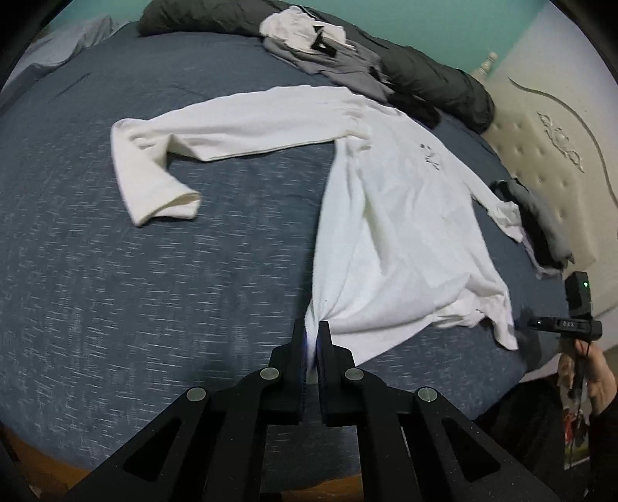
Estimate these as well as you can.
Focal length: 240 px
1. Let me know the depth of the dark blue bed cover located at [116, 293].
Around 136 mm
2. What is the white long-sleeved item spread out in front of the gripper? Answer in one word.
Shirt
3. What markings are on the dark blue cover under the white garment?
It has many short, broken pale lines across it.
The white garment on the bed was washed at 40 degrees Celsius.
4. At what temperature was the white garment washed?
40 degrees Celsius
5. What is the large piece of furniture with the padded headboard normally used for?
Sleeping on
